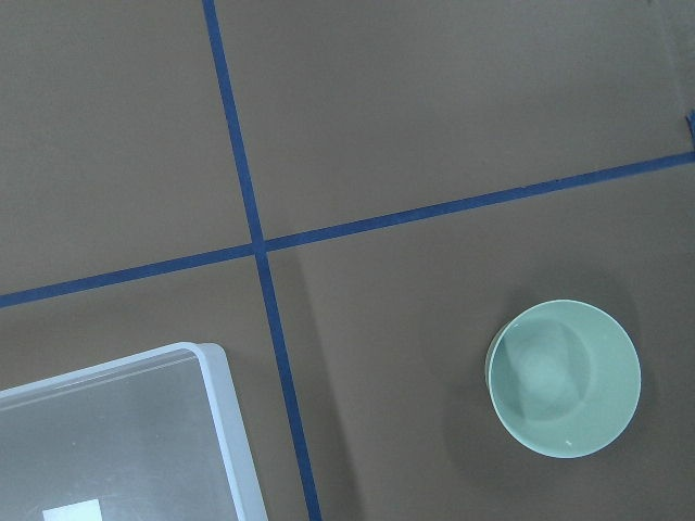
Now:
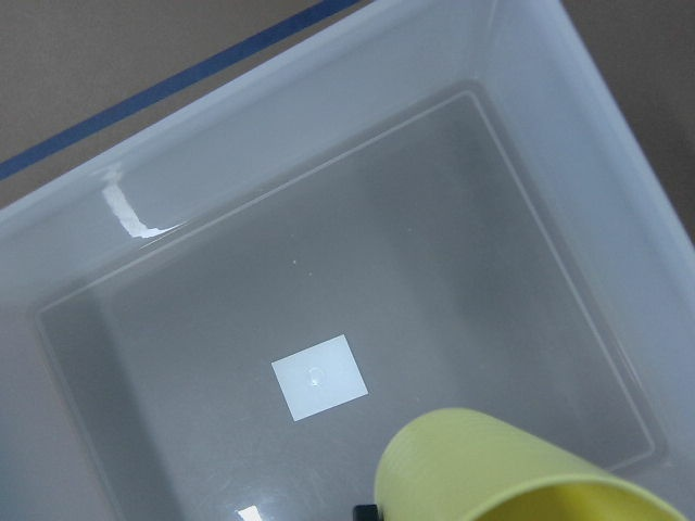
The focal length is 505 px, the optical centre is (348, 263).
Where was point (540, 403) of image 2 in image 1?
out of view
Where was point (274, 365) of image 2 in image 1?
[44, 513]
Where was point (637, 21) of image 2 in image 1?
[322, 332]
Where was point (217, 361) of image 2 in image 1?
[4, 503]
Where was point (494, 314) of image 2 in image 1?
[200, 500]
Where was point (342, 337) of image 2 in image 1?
[96, 500]
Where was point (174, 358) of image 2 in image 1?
out of view
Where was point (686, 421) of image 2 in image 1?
out of view
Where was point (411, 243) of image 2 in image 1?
[156, 444]
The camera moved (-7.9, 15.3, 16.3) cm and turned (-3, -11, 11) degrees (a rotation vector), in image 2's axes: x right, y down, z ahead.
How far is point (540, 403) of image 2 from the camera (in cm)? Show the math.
Match in image 1: out of view, so can't triangulate
Depth ≈ 25.9 cm
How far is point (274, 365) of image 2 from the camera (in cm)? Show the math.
Match in image 1: (44, 513)
Lens distortion: small
Corrected for the turn = (44, 513) rotated by (3, 11, -11) degrees = (212, 502)
Shift in y = 502 − 365 = 137 px
Pixels from centre = 502 − 263 = 239 px
Depth = (focal length × move down − pixels from centre × move ahead) ÷ shift = (505 × 15.3 − 239 × 16.3) ÷ 137 = (7726.5 − 3895.7) ÷ 137 = 3830.8 ÷ 137 = 28.0 cm
